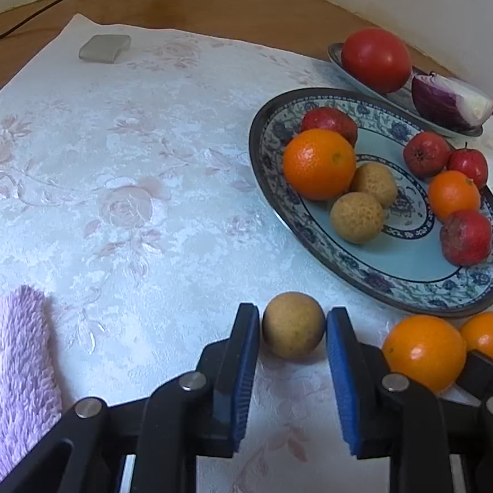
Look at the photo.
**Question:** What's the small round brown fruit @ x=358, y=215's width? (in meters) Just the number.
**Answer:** 0.024

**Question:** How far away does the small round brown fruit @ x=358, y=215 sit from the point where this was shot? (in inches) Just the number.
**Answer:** 5.9

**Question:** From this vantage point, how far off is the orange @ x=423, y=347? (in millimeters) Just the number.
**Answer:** 112

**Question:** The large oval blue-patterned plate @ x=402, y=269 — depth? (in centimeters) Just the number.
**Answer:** 16.5

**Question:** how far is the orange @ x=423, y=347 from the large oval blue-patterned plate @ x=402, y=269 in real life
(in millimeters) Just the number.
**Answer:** 58

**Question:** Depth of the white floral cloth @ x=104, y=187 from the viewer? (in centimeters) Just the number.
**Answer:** 14.5

